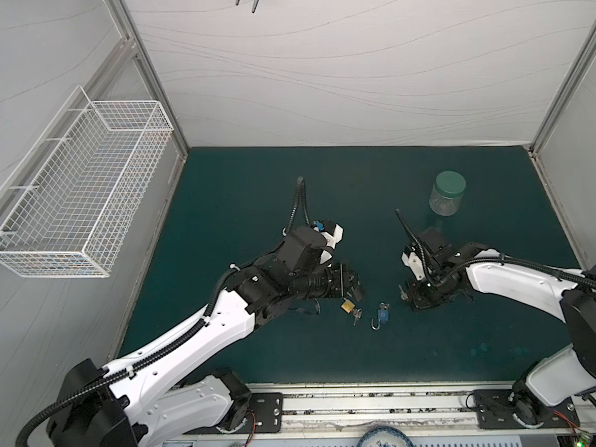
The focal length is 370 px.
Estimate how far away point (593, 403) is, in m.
0.73
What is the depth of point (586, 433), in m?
0.73
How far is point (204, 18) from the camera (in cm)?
93.2
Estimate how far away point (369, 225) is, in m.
0.75
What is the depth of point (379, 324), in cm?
86.5
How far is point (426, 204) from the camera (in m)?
1.09
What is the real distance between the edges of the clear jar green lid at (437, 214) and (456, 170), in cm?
14.7
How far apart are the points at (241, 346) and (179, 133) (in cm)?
86.9
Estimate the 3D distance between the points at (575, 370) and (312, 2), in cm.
89.5
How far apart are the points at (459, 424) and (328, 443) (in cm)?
26.2
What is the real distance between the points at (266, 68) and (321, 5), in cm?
23.9
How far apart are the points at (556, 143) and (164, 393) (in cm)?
123.5
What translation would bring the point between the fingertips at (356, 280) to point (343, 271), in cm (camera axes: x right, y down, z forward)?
-2.5, -4.1, -9.3
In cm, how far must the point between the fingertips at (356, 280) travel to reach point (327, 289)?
11.0
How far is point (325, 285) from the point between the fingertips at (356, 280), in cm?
11.7
